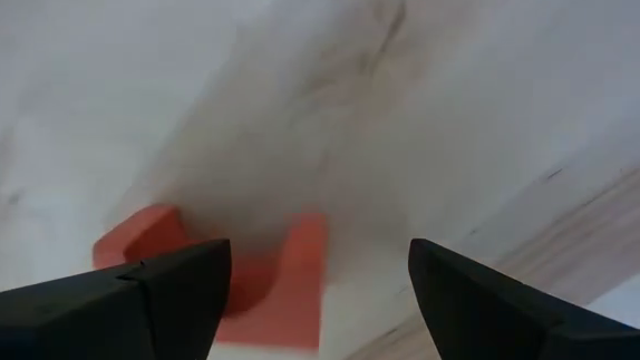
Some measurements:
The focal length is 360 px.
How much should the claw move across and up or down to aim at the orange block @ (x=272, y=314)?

0.6 in left and 0.5 in down.

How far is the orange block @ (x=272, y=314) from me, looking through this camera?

Its depth is about 4.0 in.

